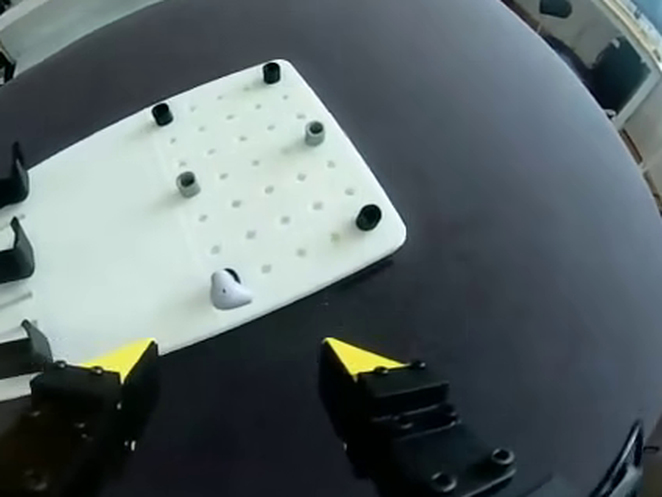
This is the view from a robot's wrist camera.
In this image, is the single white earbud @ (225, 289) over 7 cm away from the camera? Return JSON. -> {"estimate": true}
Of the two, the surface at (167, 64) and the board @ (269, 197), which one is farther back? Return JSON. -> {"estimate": "surface at (167, 64)"}
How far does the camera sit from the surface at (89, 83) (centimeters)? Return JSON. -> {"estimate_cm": 19.9}
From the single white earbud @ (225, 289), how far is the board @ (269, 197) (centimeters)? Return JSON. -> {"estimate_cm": 7.0}
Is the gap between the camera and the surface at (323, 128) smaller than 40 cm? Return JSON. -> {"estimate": true}
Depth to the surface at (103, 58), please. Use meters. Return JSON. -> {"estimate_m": 0.210}
